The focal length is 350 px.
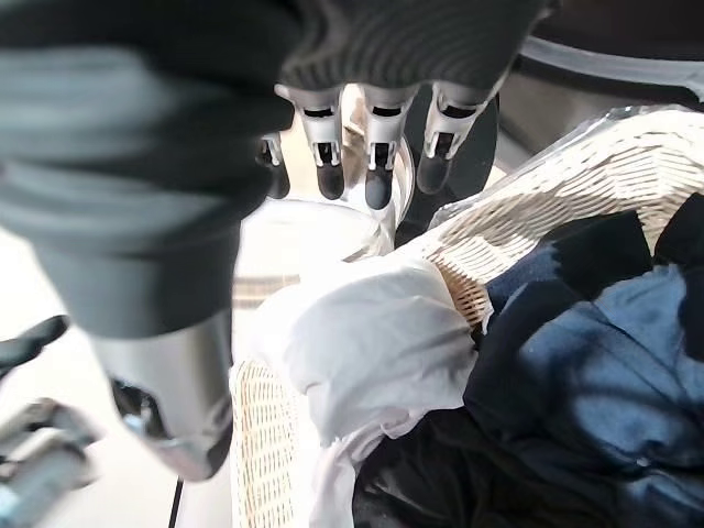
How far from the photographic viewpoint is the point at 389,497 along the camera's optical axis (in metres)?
0.23

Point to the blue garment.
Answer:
(616,373)

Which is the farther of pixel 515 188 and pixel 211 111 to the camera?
pixel 515 188

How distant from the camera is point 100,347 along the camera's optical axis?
0.208ft

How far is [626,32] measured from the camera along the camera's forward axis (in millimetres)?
248

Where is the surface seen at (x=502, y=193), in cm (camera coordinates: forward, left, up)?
(25.2, -12.0, 6.3)

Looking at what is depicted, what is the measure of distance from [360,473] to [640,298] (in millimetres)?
199

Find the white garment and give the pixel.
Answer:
(363, 340)

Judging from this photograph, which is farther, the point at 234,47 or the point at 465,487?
the point at 465,487

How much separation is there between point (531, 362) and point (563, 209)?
13.9 cm

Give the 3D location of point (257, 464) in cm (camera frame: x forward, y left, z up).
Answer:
(39.4, 8.8, -20.9)

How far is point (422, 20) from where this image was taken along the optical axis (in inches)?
2.42

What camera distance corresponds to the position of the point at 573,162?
22.7 centimetres

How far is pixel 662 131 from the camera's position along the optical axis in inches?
7.47

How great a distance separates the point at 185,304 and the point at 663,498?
198mm

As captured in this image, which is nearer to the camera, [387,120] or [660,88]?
[387,120]

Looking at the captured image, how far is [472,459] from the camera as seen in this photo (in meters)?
0.20

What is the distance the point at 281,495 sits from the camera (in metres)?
0.38

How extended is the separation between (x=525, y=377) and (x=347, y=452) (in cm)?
14.7
